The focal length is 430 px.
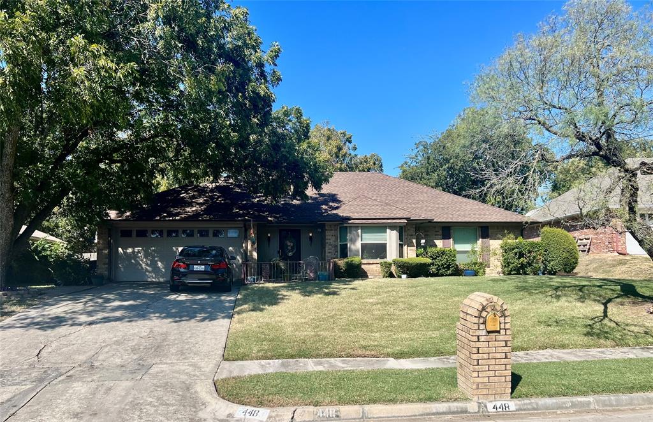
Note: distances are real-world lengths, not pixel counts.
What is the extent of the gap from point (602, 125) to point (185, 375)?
10.5 m

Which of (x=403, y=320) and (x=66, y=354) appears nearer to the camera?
(x=66, y=354)

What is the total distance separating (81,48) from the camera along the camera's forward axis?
31.3 ft

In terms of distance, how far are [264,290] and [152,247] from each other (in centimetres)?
674

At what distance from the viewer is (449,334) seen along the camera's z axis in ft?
30.7

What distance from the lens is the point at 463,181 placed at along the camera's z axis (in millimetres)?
33031

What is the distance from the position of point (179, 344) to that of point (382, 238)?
11.7m

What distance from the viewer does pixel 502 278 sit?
55.0 ft

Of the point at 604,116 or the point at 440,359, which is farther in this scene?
the point at 604,116

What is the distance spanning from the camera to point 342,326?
986 centimetres

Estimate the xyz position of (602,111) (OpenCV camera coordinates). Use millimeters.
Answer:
(6332, -2286, 9938)

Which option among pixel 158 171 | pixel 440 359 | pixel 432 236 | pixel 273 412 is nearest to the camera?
pixel 273 412

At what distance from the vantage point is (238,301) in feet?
40.5

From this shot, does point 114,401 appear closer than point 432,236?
Yes

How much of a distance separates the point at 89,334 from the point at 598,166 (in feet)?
39.9

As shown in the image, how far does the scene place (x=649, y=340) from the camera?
9.20 m

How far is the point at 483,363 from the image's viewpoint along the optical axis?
5.97 meters

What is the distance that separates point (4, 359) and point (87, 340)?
4.41ft

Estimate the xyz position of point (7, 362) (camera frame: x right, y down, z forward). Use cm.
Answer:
(-543, 258, 739)

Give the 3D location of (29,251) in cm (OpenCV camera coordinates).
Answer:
(-1248, 170, 1820)

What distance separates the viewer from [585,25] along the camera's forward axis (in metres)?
10.8

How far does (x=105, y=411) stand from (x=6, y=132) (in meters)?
9.12

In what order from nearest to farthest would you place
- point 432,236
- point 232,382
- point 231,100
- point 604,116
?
1. point 232,382
2. point 604,116
3. point 231,100
4. point 432,236
